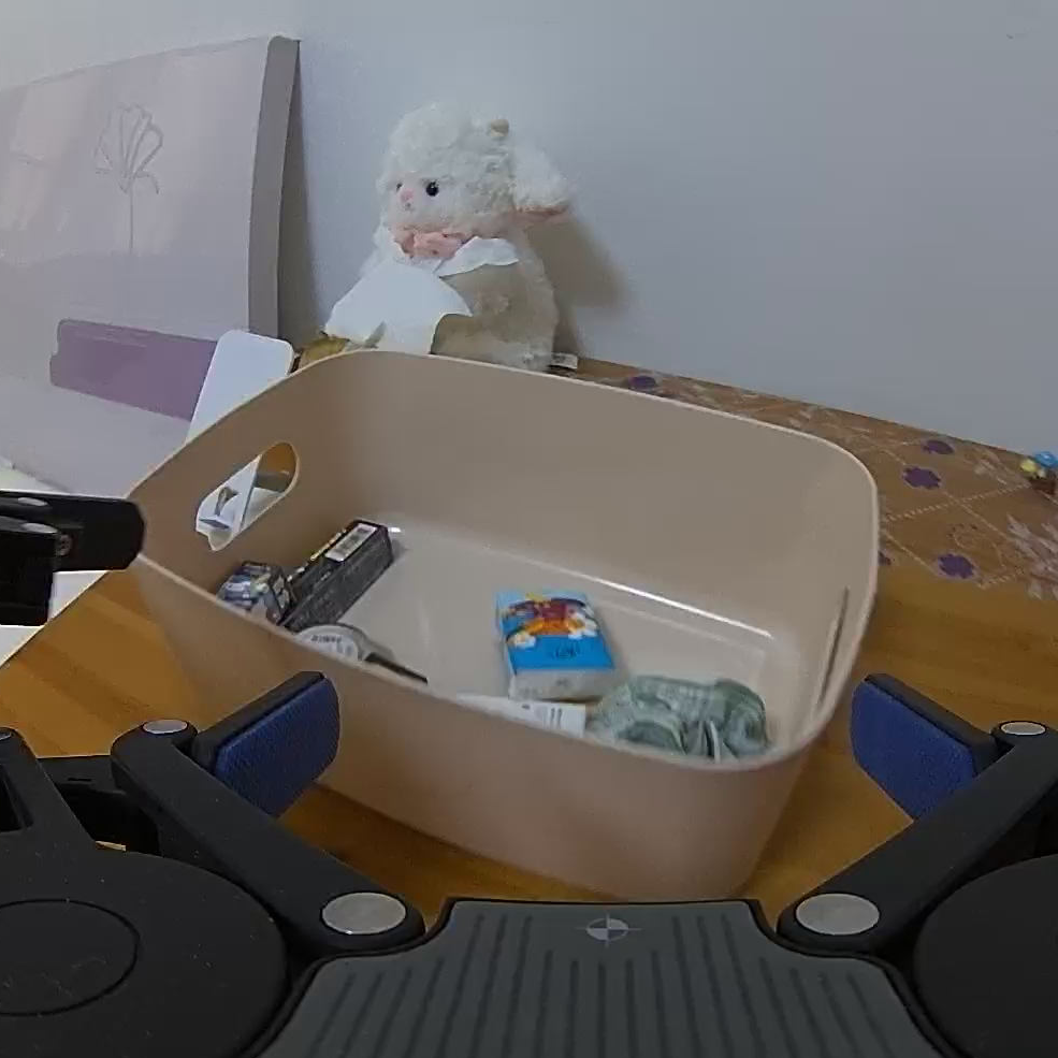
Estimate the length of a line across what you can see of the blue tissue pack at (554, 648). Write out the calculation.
Real size ≈ 5.1 cm
Endpoints: (501, 648), (611, 648)
Size in pixels = 611 − 501 = 110 px
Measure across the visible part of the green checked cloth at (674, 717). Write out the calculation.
Real size ≈ 7.4 cm
Endpoints: (591, 712), (767, 723)
Size in pixels = √((767 − 591)² + (723 − 712)²) = 176 px
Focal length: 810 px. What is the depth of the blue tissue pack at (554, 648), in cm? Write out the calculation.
Depth = focal length × real size ÷ size in pixels = 810 × 5.1 ÷ 110 = 37.6 cm
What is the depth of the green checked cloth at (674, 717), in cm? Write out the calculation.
Depth = focal length × real size ÷ size in pixels = 810 × 7.4 ÷ 176 = 34.1 cm
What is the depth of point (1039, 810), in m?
0.073
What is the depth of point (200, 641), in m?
0.286
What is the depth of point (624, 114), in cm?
58.8
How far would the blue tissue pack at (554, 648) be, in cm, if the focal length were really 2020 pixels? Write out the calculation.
Depth = focal length × real size ÷ size in pixels = 2020 × 5.1 ÷ 110 = 93.7 cm
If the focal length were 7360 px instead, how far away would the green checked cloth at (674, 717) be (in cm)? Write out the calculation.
Depth = focal length × real size ÷ size in pixels = 7360 × 7.4 ÷ 176 = 309.5 cm
